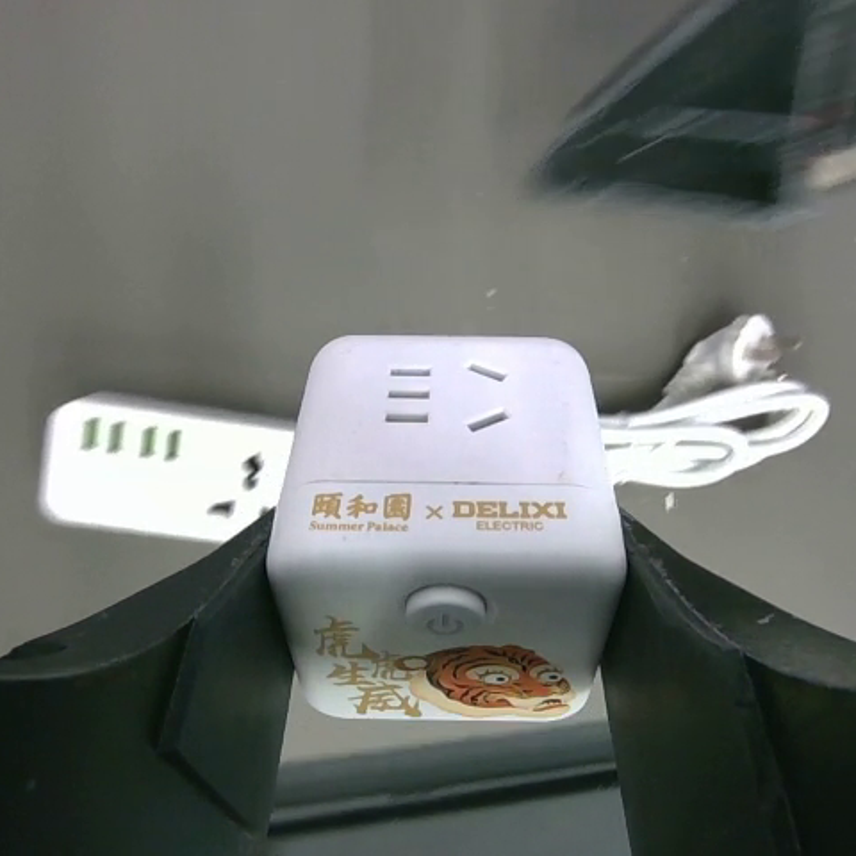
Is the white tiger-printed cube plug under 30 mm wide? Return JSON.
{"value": false}
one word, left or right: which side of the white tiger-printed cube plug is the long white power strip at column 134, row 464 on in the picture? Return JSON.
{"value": "left"}
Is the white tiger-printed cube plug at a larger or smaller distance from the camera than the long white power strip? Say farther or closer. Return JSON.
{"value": "closer"}
